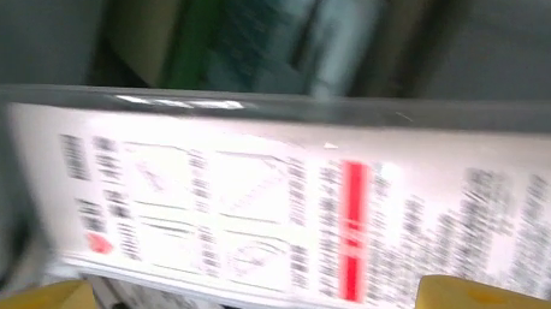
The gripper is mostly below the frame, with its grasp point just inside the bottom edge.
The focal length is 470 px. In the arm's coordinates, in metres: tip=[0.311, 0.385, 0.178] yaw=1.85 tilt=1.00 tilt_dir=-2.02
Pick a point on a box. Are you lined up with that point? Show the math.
Box: pixel (319, 212)
Where the gripper would land, going straight down: (427, 262)
Error right in the image ≈ -0.023 m
Error up in the image ≈ 0.015 m
Image right, in the arm's axes = (cos(yaw), sin(yaw)) = (cos(1.85), sin(1.85)) = (-0.276, 0.961)
Image up, in the arm's axes = (-sin(yaw), cos(yaw)) = (-0.961, -0.276)
Move = error right × image right + error up × image up = -0.023 × (-0.276, 0.961) + 0.015 × (-0.961, -0.276) = (-0.008, -0.026) m
New position = tip + move = (0.311, 0.385) + (-0.008, -0.026) = (0.303, 0.359) m
Length of the move = √((-0.008)² + (-0.026)²) = 0.027 m
Lined up (within 0.02 m)? 0.027 ≥ 0.02, so no
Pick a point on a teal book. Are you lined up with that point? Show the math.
Teal book: pixel (283, 25)
Where the gripper would land, going straight down: (427, 262)
Error right in the image ≈ -0.054 m
Error up in the image ≈ 0.087 m
Image right, in the arm's axes = (cos(yaw), sin(yaw)) = (cos(1.85), sin(1.85)) = (-0.276, 0.961)
Image up, in the arm's axes = (-sin(yaw), cos(yaw)) = (-0.961, -0.276)
Move = error right × image right + error up × image up = -0.054 × (-0.276, 0.961) + 0.087 × (-0.961, -0.276) = (-0.069, -0.076) m
New position = tip + move = (0.311, 0.385) + (-0.069, -0.076) = (0.242, 0.309) m
Length of the move = √((-0.069)² + (-0.076)²) = 0.103 m
Lined up (within 0.02 m)? 0.103 ≥ 0.02, so no
